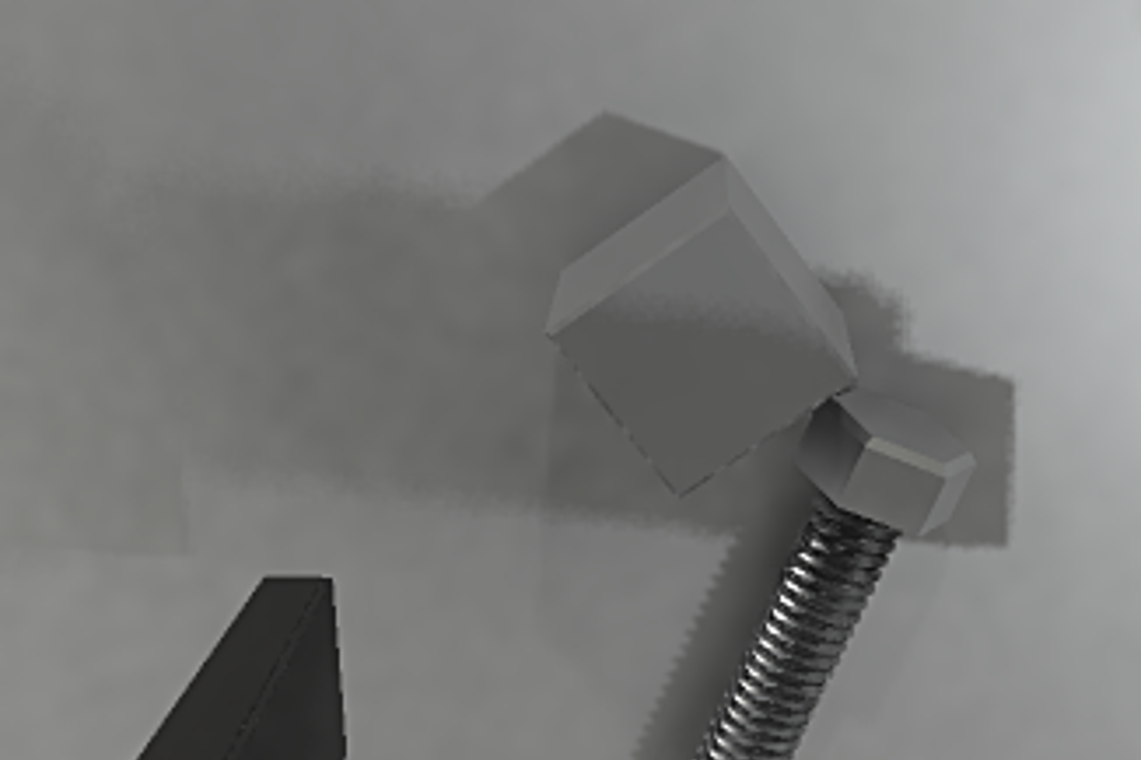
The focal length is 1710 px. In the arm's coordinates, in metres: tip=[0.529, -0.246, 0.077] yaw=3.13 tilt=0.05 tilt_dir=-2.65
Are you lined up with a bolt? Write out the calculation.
Bolt: at (799, 635)
Spot straight below the gripper: (767, 508)
Error right in the picture ≈ 0.004 m
Error up in the picture ≈ -0.010 m
Picture right, in the arm's axes = (cos(yaw), sin(yaw)) = (cos(3.13), sin(3.13)) = (-1.000, 0.012)
Picture up, in the arm's axes = (-sin(yaw), cos(yaw)) = (-0.012, -1.000)
Move = error right · picture right + error up · picture up = 0.004 · (-1.000, 0.012) + (-0.010) · (-0.012, -1.000) = (-0.004, 0.010) m
Goal = tip + move = (0.529, -0.246) + (-0.004, 0.010) = (0.525, -0.236) m
Distance to move = √((-0.004)² + 0.010²) = 0.011 m
Lined up (within 0.02 m)? 0.011 < 0.02, so yes
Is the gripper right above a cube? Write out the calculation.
Cube: at (701, 327)
Spot straight below the gripper: (767, 508)
Error right in the picture ≈ -0.008 m
Error up in the picture ≈ 0.034 m
Picture right, in the arm's axes = (cos(yaw), sin(yaw)) = (cos(3.13), sin(3.13)) = (-1.000, 0.012)
Picture up, in the arm's axes = (-sin(yaw), cos(yaw)) = (-0.012, -1.000)
Move = error right · picture right + error up · picture up = -0.008 · (-1.000, 0.012) + 0.034 · (-0.012, -1.000) = (0.008, -0.034) m
Goal = tip + move = (0.529, -0.246) + (0.008, -0.034) = (0.537, -0.280) m
Distance to move = √(0.008² + (-0.034)²) = 0.035 m
Lined up (within 0.02 m)? 0.035 ≥ 0.02, so no
